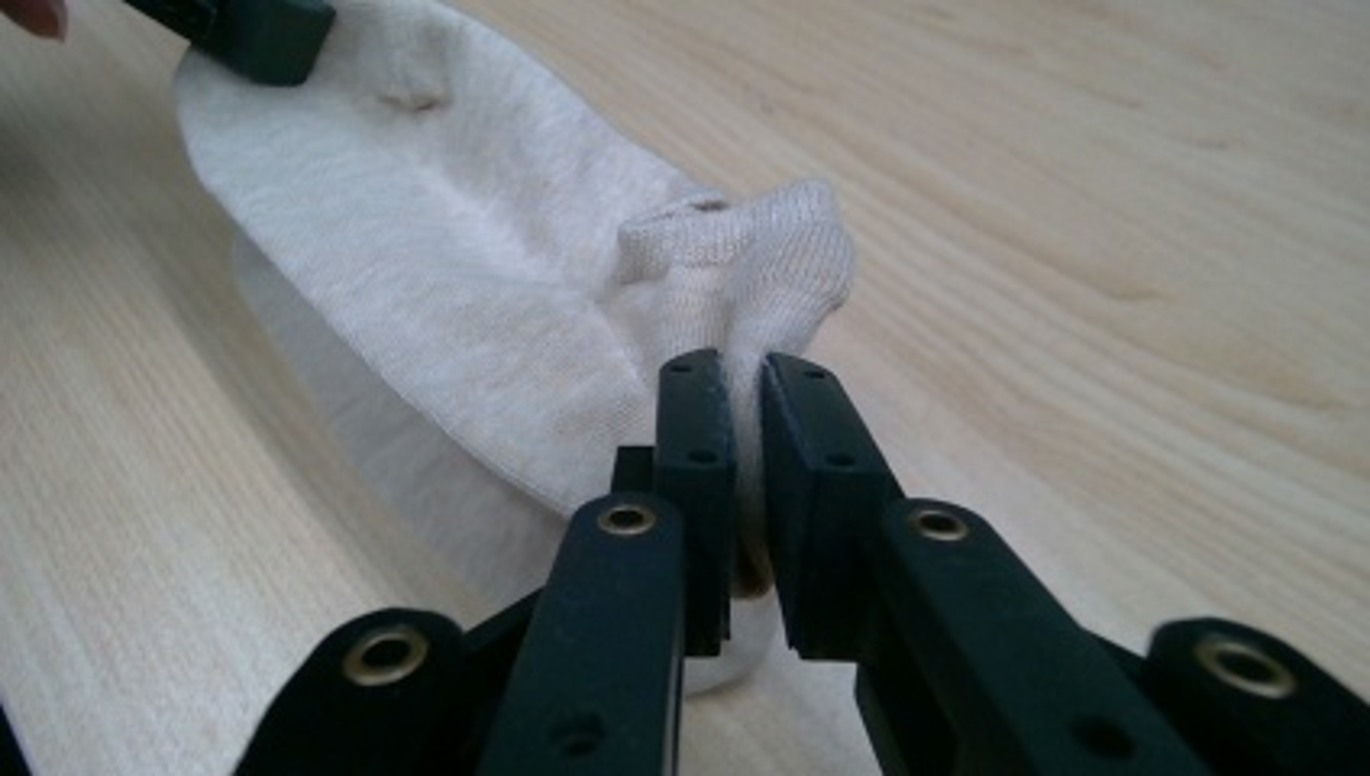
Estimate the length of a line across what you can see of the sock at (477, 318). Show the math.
Actual span: about 9.5 cm
Edges: (390, 502), (580, 102)
Span in the image = sqrt((580 - 390)^2 + (502 - 102)^2) = 443 px
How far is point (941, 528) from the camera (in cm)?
7.1
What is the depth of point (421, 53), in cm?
16.3
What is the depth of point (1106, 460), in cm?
16.8
